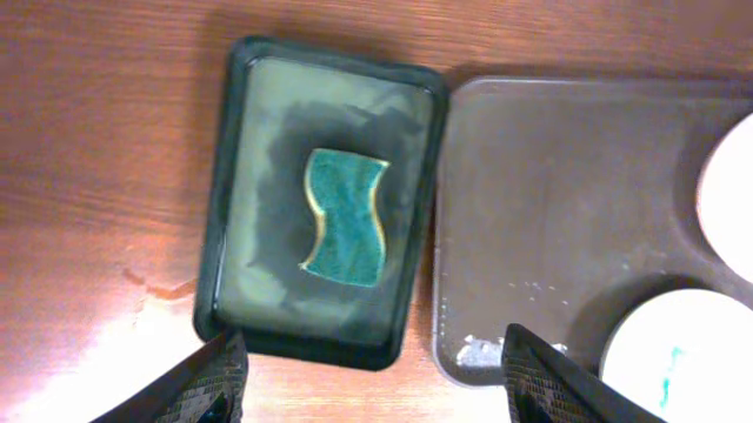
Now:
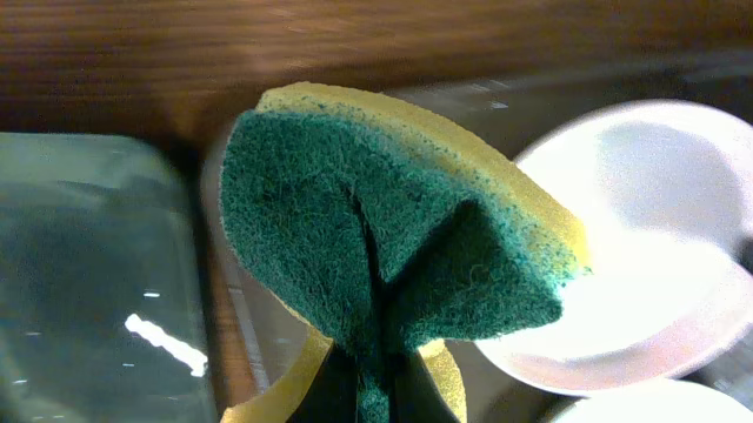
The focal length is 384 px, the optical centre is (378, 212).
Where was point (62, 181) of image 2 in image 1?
[349, 107]
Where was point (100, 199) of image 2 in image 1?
[368, 122]
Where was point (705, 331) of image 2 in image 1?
[731, 273]
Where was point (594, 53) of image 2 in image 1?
[664, 85]
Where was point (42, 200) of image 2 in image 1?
[331, 117]
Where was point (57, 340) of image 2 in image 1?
[294, 221]
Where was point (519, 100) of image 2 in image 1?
[623, 104]
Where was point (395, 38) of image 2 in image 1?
[563, 60]
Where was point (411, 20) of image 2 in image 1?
[572, 52]
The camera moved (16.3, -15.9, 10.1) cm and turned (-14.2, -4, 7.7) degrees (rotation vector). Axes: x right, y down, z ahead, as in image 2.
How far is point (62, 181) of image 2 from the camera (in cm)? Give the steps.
Same point in image 1: (349, 107)
Lens distortion: small
Without the rotation = (349, 107) rotated by (14.2, 4, -7.7) degrees = (352, 0)
Parallax in x = 352 − 62 = 290 px
Pixels from centre = 352 − 378 = -26 px
Depth = (focal length × move right − pixels from centre × move ahead) / parallax = (384 × 16.3 − (-26) × 10.1) / 290 = (6259.2 − (-262.6)) / 290 = 6521.8 / 290 = 22.5 cm
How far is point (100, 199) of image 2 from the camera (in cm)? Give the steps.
Same point in image 1: (368, 122)
Lens distortion: small
Without the rotation = (368, 122) rotated by (14.2, 4, -7.7) degrees = (375, 14)
Parallax in x = 375 − 100 = 275 px
Pixels from centre = 375 − 378 = -3 px
Depth = (focal length × move right − pixels from centre × move ahead) / parallax = (384 × 16.3 − (-3) × 10.1) / 275 = (6259.2 − (-30.3)) / 275 = 6289.5 / 275 = 22.9 cm
